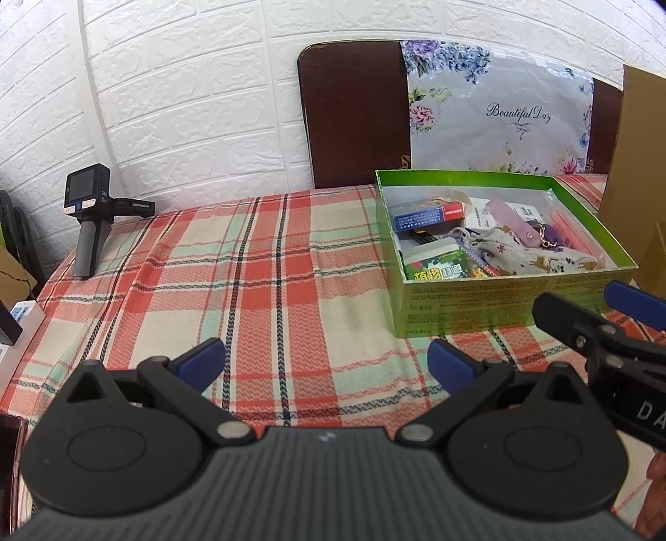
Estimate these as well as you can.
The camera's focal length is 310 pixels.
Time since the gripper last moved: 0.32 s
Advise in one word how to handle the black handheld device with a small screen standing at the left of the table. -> Carefully
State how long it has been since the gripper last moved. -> It has been 0.32 s since the gripper last moved.
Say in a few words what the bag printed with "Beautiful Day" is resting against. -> The dark brown chair back
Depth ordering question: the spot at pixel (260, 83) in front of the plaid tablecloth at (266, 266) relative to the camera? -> No
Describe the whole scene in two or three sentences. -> A table with a checked cloth stands in front of a white brick-patterned wall, with a dark chair back behind it. An open green box full of assorted small items sits on the right, and a black handheld device stands on the left. Black gripper jaws with blue pads fill the bottom of the view.
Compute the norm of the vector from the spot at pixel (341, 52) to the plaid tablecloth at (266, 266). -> About 13.5 inches
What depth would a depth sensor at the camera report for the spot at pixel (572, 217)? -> About 12.4 inches
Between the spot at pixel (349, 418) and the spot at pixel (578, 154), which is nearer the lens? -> The spot at pixel (349, 418)
